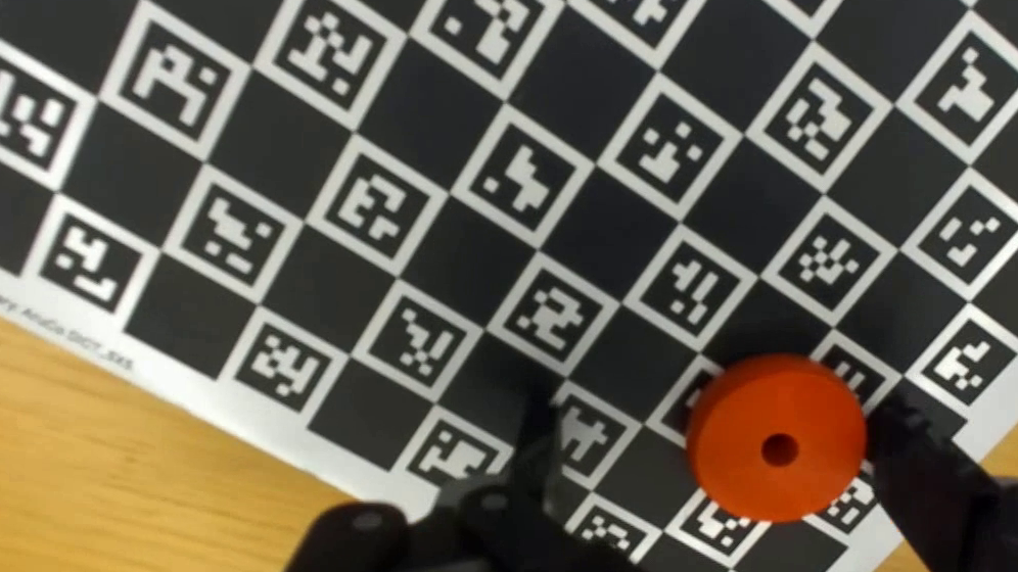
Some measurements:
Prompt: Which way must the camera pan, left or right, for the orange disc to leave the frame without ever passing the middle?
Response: Left.

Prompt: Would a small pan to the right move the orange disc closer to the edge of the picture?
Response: No.

